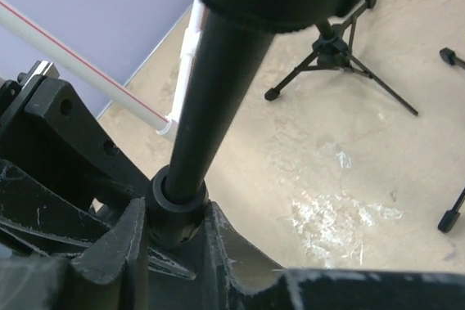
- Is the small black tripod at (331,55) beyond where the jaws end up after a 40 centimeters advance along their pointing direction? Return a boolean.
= False
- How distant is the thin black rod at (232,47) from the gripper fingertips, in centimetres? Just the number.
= 10.0
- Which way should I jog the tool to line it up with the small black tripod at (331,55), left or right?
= right
